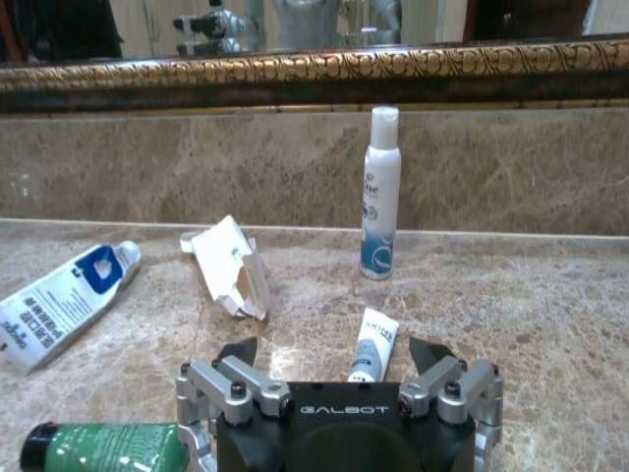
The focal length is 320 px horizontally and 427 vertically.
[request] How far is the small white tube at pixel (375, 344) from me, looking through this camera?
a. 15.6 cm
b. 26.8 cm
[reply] b.
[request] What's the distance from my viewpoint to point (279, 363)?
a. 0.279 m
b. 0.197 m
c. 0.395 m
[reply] a.
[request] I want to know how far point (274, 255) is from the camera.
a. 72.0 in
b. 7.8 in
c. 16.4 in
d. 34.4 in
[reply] c.
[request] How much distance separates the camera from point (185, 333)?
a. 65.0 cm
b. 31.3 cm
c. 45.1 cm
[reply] b.
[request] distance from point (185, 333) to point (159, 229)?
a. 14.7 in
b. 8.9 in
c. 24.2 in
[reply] b.
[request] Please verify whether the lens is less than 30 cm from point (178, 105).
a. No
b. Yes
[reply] a.
